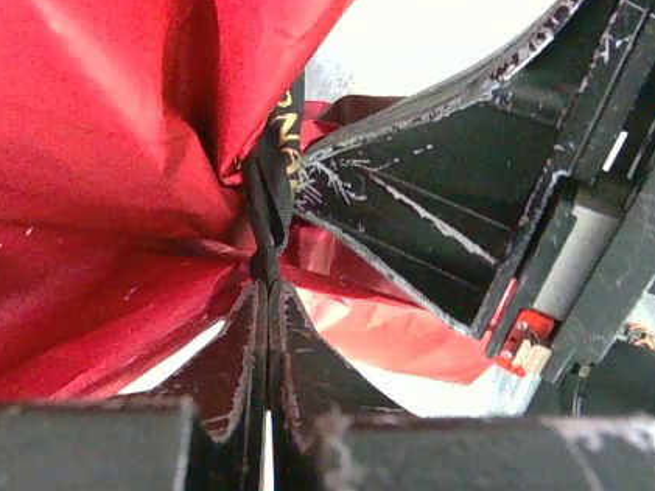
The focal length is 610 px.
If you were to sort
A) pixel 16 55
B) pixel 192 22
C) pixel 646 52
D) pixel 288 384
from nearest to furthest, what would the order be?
pixel 288 384, pixel 646 52, pixel 16 55, pixel 192 22

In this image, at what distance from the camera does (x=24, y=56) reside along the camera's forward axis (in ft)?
0.441

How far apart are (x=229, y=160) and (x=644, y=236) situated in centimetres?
9.5

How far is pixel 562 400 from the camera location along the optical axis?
1.132 ft

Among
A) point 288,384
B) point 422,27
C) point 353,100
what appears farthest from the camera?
point 422,27

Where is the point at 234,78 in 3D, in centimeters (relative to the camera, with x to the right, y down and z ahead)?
(-2.3, -4.1, 14.8)

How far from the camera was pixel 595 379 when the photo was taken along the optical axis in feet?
1.110

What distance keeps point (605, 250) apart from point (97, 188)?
0.119 m

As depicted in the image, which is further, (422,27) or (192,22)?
(422,27)

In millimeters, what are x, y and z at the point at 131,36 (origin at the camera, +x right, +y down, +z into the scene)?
(-48, -52, 145)

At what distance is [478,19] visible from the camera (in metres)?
0.287

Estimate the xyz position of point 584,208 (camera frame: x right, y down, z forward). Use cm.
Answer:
(5.0, -0.7, 12.4)

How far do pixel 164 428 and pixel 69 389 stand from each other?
0.361ft

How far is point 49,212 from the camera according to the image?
154 millimetres

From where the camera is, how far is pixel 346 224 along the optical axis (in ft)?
0.591

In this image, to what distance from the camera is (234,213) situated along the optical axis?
165 millimetres

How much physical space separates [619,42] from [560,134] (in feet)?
0.066

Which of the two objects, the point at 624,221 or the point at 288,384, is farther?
the point at 624,221

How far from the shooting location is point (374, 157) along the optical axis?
165mm

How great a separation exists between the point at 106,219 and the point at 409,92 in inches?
6.13

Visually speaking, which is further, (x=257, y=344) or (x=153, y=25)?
(x=153, y=25)

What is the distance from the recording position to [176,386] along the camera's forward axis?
8.6 centimetres

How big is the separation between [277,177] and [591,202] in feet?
0.248
